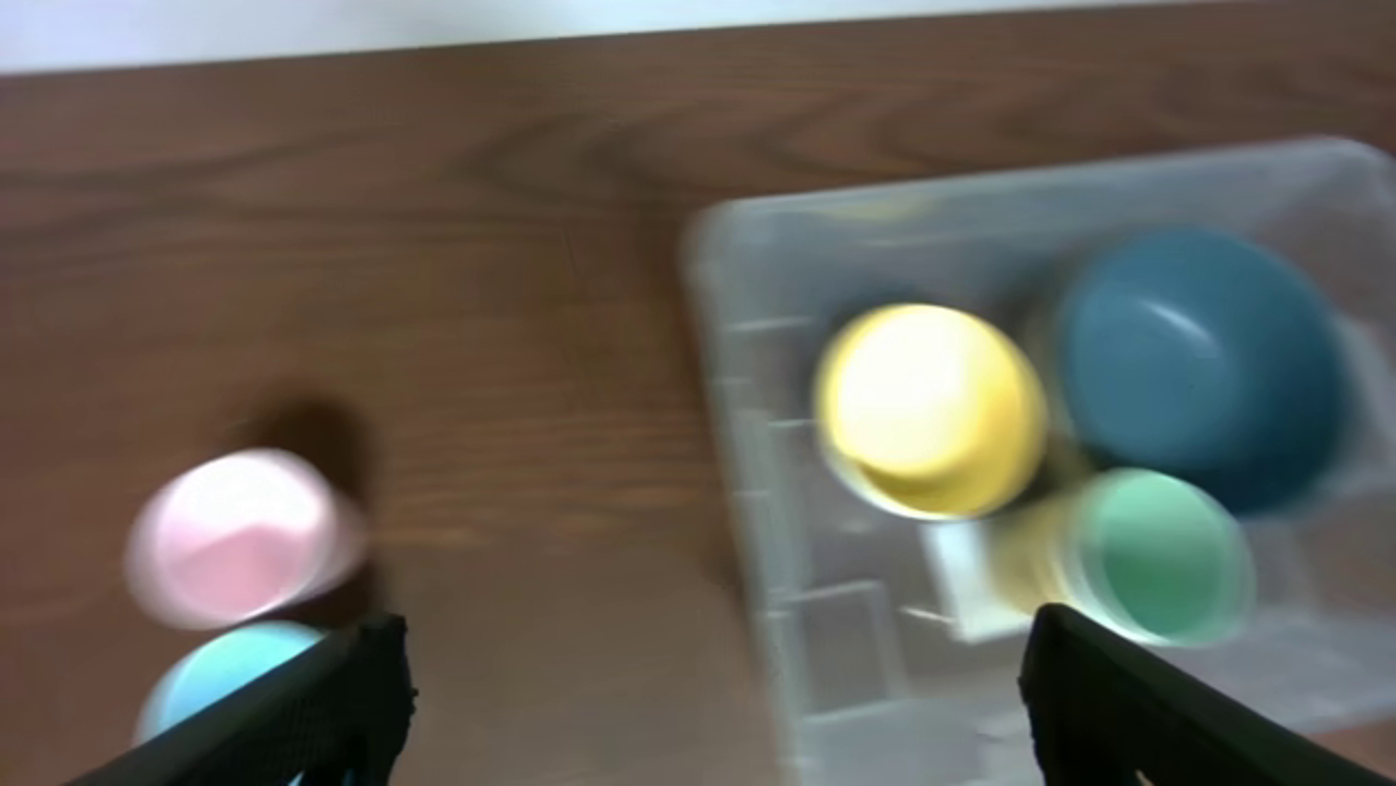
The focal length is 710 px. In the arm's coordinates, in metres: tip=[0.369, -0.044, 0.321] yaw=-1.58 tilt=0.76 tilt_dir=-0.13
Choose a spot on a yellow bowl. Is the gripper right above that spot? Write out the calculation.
Yellow bowl: at (928, 389)
Going straight down, the gripper lands at: (635, 616)
Offset right in the image ~ 0.173 m
Offset up in the image ~ 0.135 m
Image right, in the arm's axes = (cos(yaw), sin(yaw)) = (cos(-1.58), sin(-1.58)) = (-0.009, -1.000)
Image up, in the arm's axes = (-sin(yaw), cos(yaw)) = (1.000, -0.009)
Move = offset right * image right + offset up * image up = 0.173 * (-0.009, -1.000) + 0.135 * (1.000, -0.009) = (0.133, -0.174) m
New position = tip + move = (0.369, -0.044) + (0.133, -0.174) = (0.502, -0.218) m
Distance to move = sqrt(0.133**2 + (-0.174)**2) = 0.219 m
Lined up (within 0.02 m)? 0.219 >= 0.02, so no
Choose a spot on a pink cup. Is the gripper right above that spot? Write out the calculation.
Pink cup: at (249, 542)
Going straight down, the gripper lands at: (635, 616)
Offset right in the image ~ -0.204 m
Offset up in the image ~ 0.034 m
Image right, in the arm's axes = (cos(yaw), sin(yaw)) = (cos(-1.58), sin(-1.58)) = (-0.009, -1.000)
Image up, in the arm's axes = (-sin(yaw), cos(yaw)) = (1.000, -0.009)
Move = offset right * image right + offset up * image up = -0.204 * (-0.009, -1.000) + 0.034 * (1.000, -0.009) = (0.036, 0.204) m
New position = tip + move = (0.369, -0.044) + (0.036, 0.204) = (0.405, 0.160) m
Distance to move = sqrt(0.036**2 + 0.204**2) = 0.207 m
Lined up (within 0.02 m)? 0.207 >= 0.02, so no
